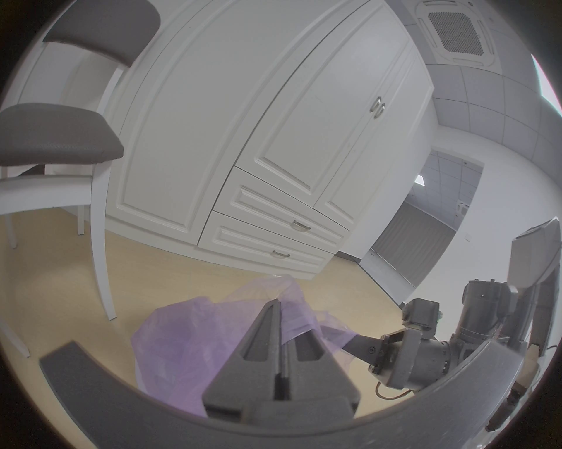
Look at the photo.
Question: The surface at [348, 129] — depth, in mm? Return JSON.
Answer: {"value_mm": 558}

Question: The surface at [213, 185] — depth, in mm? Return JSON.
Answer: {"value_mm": 494}

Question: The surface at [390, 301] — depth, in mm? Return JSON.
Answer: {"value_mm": 1622}

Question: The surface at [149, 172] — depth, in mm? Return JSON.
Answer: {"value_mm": 382}

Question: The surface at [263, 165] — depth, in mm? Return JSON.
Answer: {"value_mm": 522}

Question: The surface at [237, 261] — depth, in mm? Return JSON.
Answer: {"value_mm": 716}

